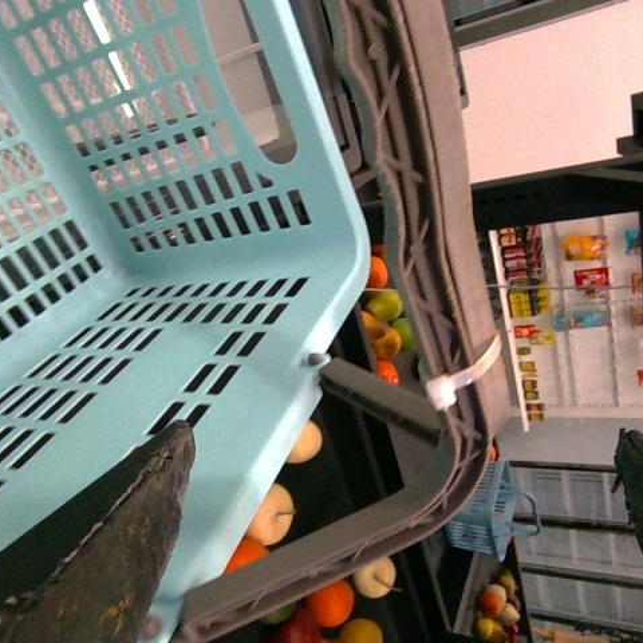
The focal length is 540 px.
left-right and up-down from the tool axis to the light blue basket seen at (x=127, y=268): Left: 17.8 centimetres, then down: 9.3 centimetres.
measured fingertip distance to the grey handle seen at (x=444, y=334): 5.0 centimetres.
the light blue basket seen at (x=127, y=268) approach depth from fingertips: 29.1 centimetres.
